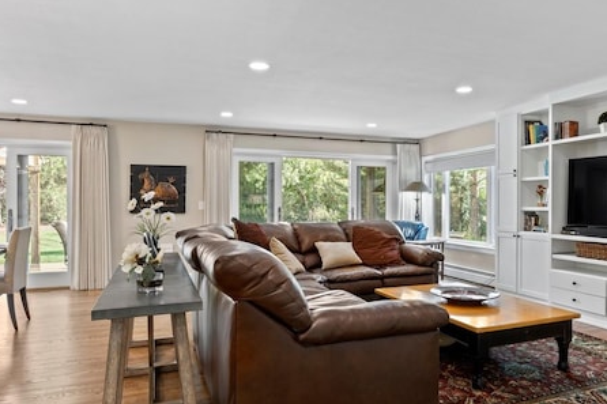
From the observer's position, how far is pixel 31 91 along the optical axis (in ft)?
16.0

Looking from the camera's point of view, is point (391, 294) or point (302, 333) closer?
point (302, 333)

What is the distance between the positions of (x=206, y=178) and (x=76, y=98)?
2.00 m

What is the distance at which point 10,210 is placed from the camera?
242 inches

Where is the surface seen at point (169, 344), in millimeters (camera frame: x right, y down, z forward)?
(-1045, 1131, 3703)

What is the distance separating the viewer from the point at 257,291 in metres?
1.86

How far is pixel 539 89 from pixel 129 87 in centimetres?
408

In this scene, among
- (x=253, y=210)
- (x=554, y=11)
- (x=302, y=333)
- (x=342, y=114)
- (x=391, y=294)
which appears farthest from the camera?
(x=253, y=210)

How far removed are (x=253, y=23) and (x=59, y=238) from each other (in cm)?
479

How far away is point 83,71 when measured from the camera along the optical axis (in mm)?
4070

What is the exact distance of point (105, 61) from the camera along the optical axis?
3783 mm

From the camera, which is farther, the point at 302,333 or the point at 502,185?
the point at 502,185

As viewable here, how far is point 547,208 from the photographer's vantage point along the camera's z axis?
14.9ft

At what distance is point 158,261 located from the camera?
7.39 ft

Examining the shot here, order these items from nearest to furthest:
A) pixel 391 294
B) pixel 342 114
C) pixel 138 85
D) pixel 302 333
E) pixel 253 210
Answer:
pixel 302 333
pixel 391 294
pixel 138 85
pixel 342 114
pixel 253 210

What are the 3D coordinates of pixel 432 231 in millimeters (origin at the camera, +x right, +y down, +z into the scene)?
(2197, 510, 7416)

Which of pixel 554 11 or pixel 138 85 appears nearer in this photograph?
pixel 554 11

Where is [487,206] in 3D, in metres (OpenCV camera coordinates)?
(2.71, 0.06, 6.30)

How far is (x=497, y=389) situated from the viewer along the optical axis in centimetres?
261

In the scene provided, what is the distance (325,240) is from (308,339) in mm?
3035

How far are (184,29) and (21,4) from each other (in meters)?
0.88

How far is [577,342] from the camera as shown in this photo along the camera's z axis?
11.2 feet

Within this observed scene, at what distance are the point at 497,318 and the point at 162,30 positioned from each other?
9.44ft
